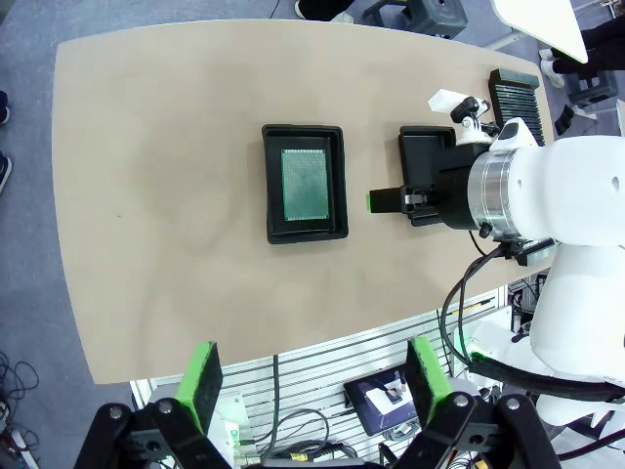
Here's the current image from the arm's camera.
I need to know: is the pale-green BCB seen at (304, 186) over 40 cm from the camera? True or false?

true

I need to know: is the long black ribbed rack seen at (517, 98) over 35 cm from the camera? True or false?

true

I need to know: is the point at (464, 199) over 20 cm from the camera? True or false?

true

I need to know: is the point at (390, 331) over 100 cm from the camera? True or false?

false

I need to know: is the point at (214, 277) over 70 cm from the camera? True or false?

false

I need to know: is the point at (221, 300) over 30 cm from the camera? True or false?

true

